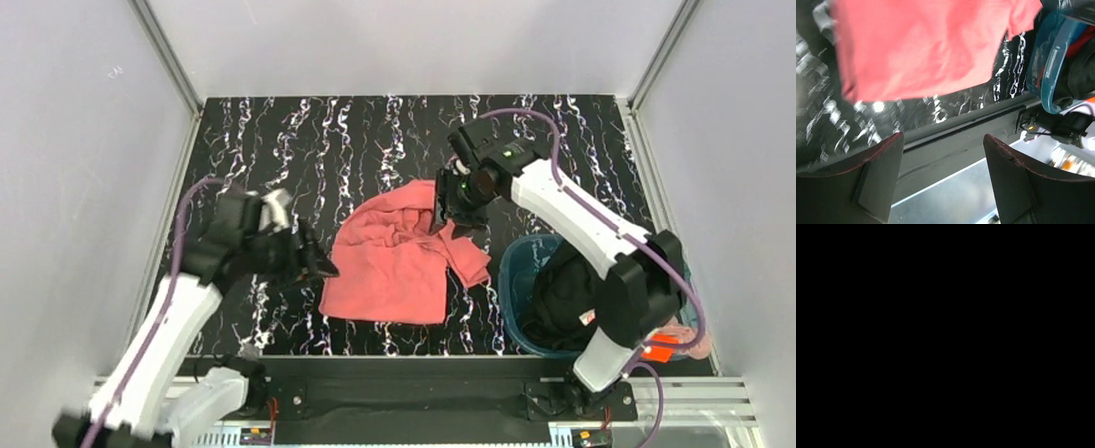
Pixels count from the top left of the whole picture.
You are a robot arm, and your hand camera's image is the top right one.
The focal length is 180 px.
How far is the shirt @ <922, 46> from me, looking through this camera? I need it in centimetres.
around 26cm
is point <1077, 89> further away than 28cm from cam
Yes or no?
yes
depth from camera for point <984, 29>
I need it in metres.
around 0.27m
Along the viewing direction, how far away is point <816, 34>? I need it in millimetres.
around 195mm
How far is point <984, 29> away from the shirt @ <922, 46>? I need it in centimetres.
around 10cm
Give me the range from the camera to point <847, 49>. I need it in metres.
around 0.21m
